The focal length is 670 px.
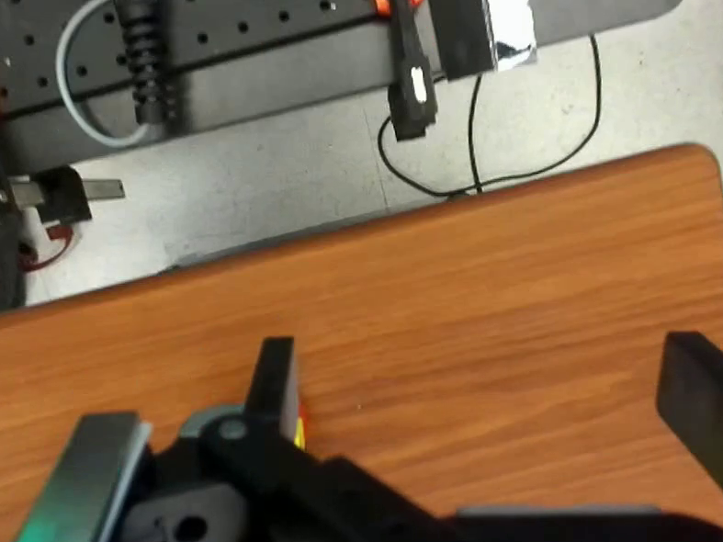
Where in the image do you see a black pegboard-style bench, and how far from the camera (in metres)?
(221, 16), 0.406 metres

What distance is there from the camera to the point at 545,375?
1.375 ft

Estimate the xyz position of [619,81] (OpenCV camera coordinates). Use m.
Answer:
(0.428, -0.315, 1.122)

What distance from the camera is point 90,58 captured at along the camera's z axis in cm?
41.1

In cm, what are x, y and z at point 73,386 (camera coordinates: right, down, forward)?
(-18.1, 7.3, 42.5)

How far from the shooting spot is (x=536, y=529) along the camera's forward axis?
0.093 meters

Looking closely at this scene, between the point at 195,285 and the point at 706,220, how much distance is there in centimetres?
31.0

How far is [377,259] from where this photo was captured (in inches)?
16.14

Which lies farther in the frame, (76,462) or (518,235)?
(518,235)

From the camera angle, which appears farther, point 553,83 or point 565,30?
point 553,83

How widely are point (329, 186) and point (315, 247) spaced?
30.88 inches

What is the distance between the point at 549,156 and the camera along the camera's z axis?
115.1 cm

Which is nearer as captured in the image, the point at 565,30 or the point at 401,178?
the point at 565,30

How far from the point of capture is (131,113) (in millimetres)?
425

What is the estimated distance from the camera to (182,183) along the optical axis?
118.6 centimetres

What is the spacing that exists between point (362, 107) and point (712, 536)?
1113mm

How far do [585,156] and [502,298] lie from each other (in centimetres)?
82.0

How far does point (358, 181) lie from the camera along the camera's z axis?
1.180m
